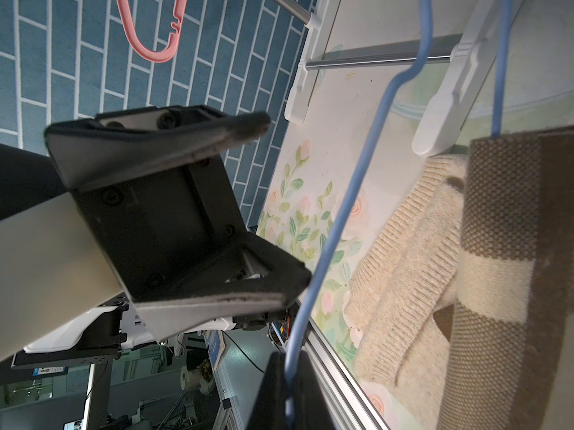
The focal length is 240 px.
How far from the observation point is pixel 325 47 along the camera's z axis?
1.844ft

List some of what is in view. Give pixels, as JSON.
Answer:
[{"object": "scarf", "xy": [517, 208]}, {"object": "blue hanger", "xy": [353, 179]}]

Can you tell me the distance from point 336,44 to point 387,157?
0.963ft

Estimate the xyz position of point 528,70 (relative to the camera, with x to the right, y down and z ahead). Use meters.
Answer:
(0.266, -0.149, 0.276)

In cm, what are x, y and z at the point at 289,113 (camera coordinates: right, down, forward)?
(0.5, -22.9, 59.3)

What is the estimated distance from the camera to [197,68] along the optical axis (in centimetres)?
56.9

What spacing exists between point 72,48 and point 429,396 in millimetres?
792

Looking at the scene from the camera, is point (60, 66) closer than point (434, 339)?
No

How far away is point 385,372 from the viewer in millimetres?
346

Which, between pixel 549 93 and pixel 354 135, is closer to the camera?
pixel 549 93

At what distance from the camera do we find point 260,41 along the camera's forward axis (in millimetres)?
609

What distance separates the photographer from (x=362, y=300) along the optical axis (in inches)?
15.90

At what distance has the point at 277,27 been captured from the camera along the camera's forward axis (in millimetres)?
614

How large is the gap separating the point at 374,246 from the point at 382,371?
0.565 feet

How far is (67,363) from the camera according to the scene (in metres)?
0.325

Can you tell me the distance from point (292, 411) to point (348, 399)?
45.3 centimetres

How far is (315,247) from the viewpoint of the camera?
1.734 feet

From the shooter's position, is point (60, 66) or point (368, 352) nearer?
point (368, 352)
